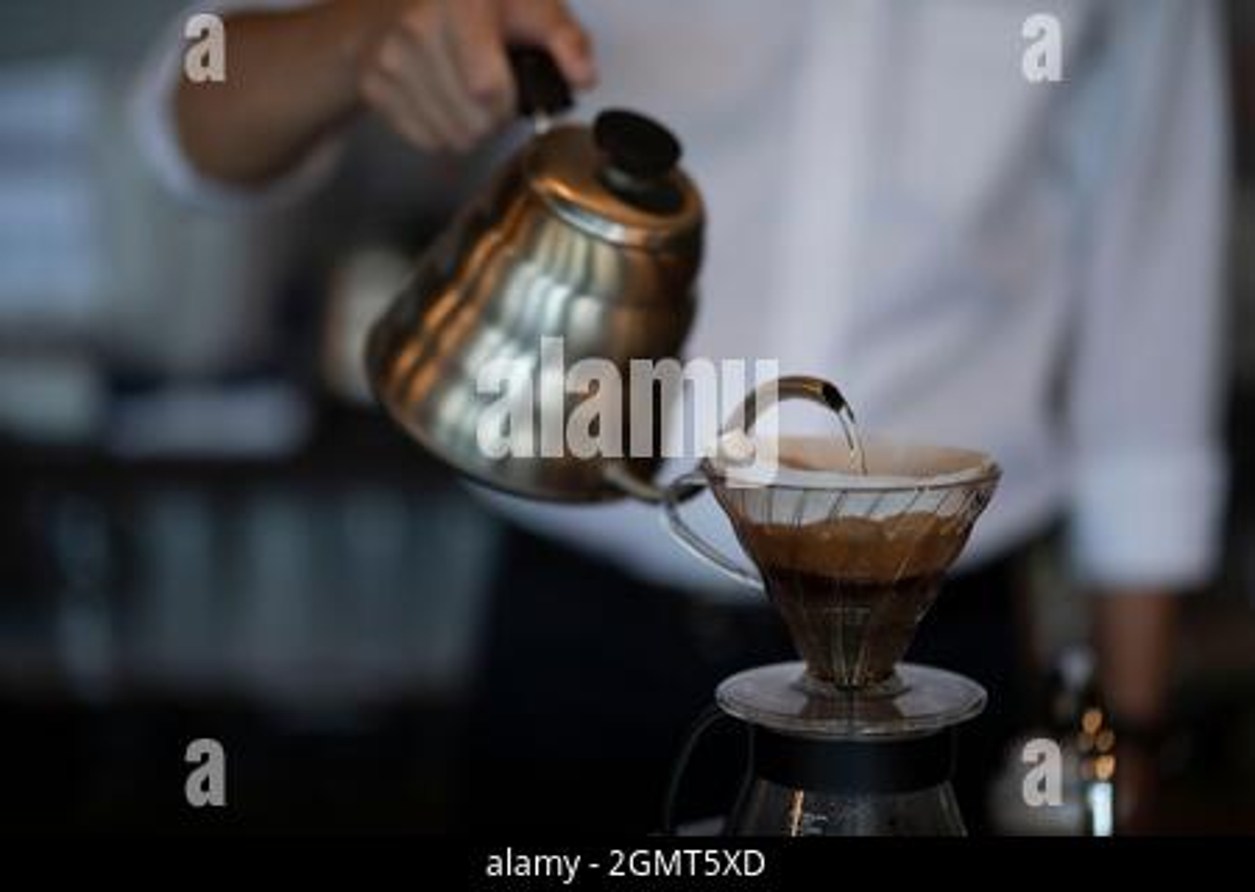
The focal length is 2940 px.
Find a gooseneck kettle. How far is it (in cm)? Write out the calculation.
Location: (556, 291)
Edges: (467, 475), (628, 112)
Size in pixels = sqrt((628 - 467)^2 + (475 - 112)^2) = 397 px
True size: about 15.8 cm
Distance from the camera = focal length * true size / size in pixels = 2940 * 15.8 / 397 = 117.0 cm
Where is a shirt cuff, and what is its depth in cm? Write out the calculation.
Location: (1147, 519)
Edges: (1072, 550), (1225, 483)
Size in pixels = sqrt((1225 - 1072)^2 + (550 - 483)^2) = 167 px
True size: about 10.2 cm
Distance from the camera = focal length * true size / size in pixels = 2940 * 10.2 / 167 = 179.6 cm
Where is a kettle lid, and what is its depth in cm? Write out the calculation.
Location: (617, 179)
Edges: (528, 146), (704, 213)
Size in pixels = sqrt((704 - 528)^2 + (213 - 146)^2) = 188 px
True size: about 7.4 cm
Distance from the camera = focal length * true size / size in pixels = 2940 * 7.4 / 188 = 115.7 cm
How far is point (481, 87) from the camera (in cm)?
118.9
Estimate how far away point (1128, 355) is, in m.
1.780
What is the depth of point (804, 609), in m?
1.070
